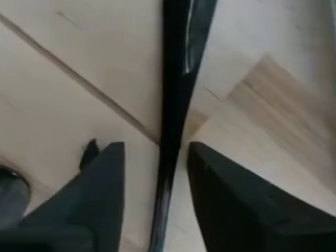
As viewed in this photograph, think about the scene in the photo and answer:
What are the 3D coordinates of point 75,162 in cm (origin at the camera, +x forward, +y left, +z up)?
(10.1, 2.8, -1.1)

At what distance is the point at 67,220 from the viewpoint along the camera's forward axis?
0.198 feet

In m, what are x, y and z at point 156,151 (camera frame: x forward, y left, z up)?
(0.103, 0.004, -0.007)

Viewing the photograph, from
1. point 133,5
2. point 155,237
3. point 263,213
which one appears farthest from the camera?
point 155,237

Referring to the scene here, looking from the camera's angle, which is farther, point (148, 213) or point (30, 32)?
point (148, 213)

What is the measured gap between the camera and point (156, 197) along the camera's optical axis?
0.11m

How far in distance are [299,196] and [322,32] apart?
5.0 cm

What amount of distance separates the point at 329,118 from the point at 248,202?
4.9 cm

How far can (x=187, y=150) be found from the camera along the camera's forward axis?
0.10 meters

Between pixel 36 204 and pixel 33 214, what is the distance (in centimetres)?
4.5

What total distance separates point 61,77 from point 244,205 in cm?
5.8

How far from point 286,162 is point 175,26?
5.4 cm

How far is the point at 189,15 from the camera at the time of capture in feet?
0.29

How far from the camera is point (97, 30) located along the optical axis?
0.295ft

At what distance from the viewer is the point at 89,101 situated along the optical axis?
9.6 cm

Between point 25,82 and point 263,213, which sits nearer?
point 263,213

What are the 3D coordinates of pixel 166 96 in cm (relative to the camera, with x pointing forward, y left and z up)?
(9.6, 0.1, 0.8)

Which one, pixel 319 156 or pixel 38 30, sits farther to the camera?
pixel 319 156

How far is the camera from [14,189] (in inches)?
3.93

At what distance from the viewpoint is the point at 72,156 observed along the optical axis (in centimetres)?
10.0

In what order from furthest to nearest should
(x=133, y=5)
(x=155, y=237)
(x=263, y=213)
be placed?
(x=155, y=237) > (x=133, y=5) > (x=263, y=213)

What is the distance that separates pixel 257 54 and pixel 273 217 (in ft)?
0.16

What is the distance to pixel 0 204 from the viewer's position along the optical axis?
10.0 centimetres
